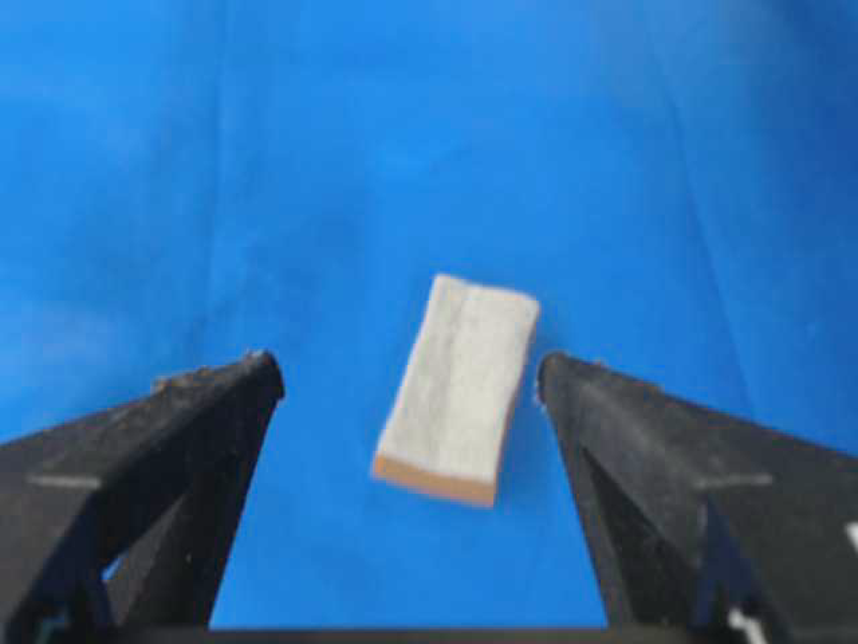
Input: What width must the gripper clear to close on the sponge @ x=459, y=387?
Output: Something like 2.1 inches.
